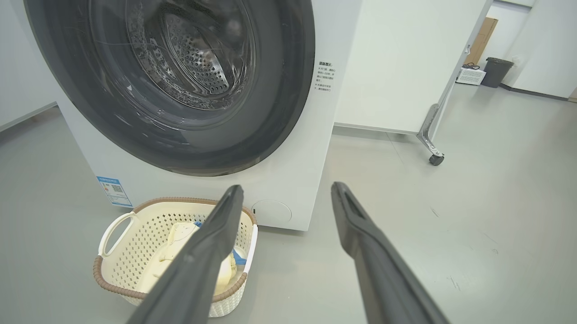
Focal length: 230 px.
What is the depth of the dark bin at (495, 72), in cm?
282.3
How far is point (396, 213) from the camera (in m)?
0.761
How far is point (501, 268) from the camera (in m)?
0.614
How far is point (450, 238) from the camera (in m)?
0.690
